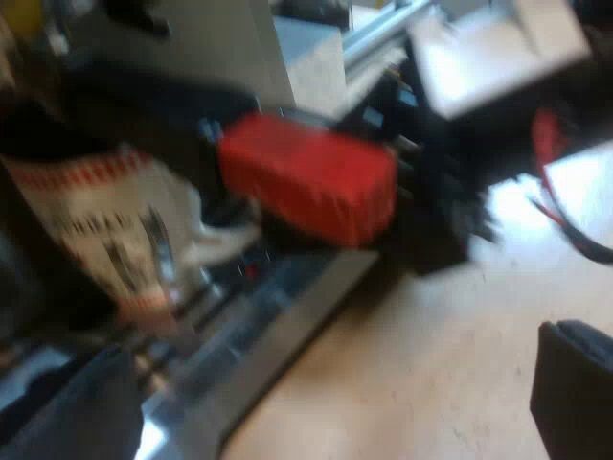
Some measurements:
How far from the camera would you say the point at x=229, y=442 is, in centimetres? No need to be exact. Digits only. 30
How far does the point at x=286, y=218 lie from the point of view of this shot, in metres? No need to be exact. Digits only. 0.15
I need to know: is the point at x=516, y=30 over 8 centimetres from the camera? yes
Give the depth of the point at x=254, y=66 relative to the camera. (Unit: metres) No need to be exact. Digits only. 0.40
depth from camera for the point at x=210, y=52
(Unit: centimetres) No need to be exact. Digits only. 35
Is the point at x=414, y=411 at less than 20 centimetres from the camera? no
